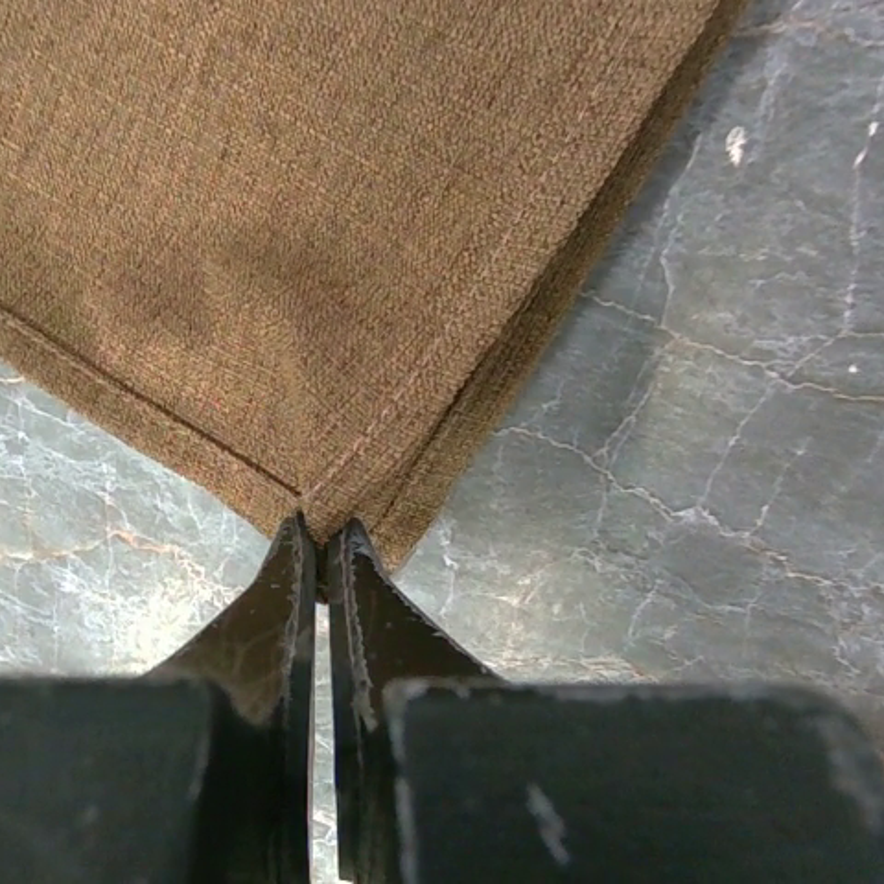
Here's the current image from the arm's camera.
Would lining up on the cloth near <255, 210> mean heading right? No.
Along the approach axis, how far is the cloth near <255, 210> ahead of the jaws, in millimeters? 56 mm from the fingertips.
